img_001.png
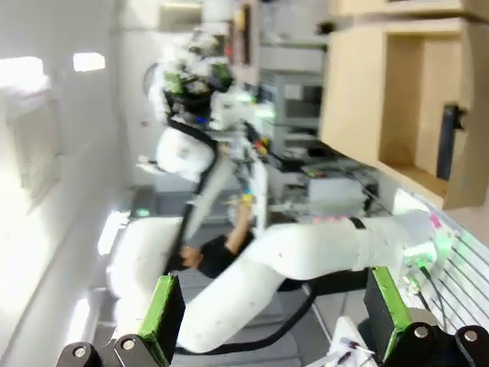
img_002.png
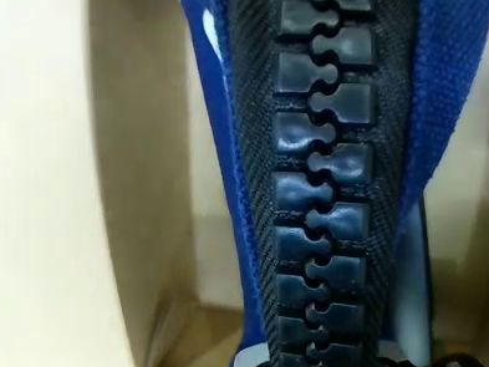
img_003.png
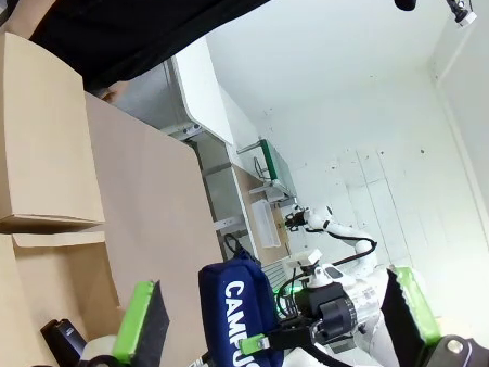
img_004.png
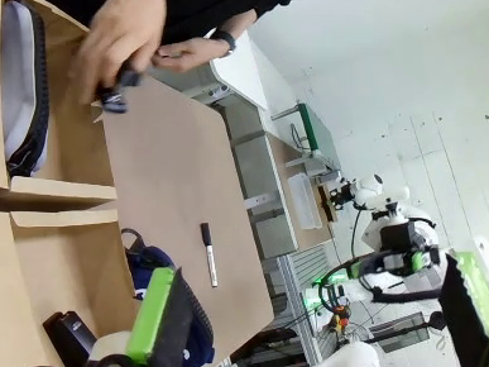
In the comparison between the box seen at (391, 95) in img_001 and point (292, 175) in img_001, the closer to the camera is the box seen at (391, 95) in img_001.
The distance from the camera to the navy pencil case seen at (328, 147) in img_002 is 6.0 centimetres.
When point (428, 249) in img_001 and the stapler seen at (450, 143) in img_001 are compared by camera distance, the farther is point (428, 249) in img_001.
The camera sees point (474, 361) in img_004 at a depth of 9.8 centimetres.
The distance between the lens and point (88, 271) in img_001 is 329.4 centimetres.
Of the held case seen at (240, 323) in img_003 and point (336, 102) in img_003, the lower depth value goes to the held case seen at (240, 323) in img_003.
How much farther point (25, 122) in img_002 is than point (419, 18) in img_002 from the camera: 10.8 centimetres.
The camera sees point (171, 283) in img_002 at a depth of 24.5 centimetres.
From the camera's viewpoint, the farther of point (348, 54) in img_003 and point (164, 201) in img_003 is point (348, 54) in img_003.
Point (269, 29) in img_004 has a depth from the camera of 290.7 centimetres.
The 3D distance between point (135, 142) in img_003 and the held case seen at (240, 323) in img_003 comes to 54.1 centimetres.
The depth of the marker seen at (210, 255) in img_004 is 96.2 centimetres.
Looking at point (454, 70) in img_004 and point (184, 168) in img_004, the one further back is point (454, 70) in img_004.
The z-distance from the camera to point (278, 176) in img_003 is 218.2 centimetres.
